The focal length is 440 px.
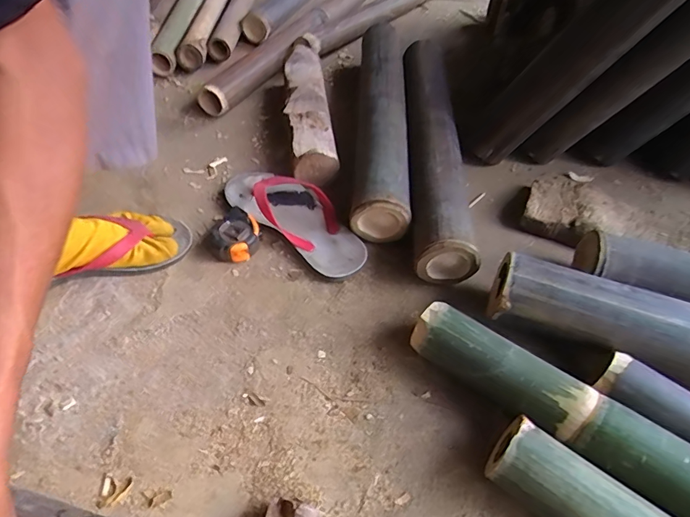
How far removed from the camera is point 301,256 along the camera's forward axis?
0.57m

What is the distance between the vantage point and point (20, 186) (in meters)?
0.24

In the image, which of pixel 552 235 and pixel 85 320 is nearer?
pixel 85 320

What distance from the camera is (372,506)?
0.39 metres

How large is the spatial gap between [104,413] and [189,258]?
0.21 m

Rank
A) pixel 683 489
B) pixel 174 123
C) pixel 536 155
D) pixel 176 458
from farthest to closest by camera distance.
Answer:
1. pixel 174 123
2. pixel 536 155
3. pixel 176 458
4. pixel 683 489

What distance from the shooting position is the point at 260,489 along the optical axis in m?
0.40

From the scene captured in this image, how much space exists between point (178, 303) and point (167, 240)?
0.08 meters

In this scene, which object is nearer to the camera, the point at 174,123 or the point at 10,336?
the point at 10,336

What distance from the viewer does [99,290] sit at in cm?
52.9

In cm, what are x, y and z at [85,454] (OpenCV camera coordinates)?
(-24.4, 18.4, 41.1)

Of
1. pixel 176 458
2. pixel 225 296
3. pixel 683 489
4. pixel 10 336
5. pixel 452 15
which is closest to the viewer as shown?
pixel 10 336

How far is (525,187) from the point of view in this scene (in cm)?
63.4

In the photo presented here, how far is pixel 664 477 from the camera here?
1.147ft

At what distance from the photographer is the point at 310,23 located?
3.000 feet

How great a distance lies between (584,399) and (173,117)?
0.73 meters

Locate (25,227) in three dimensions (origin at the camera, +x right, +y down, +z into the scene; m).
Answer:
(-0.178, -0.017, 0.243)

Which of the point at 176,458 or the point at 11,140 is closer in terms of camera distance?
the point at 11,140

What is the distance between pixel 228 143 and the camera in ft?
2.38

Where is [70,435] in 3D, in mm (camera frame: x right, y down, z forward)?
(-264, 171, 421)

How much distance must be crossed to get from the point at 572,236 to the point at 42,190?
0.56 meters

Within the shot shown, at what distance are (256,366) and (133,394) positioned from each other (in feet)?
0.41

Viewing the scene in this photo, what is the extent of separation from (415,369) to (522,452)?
0.14 meters
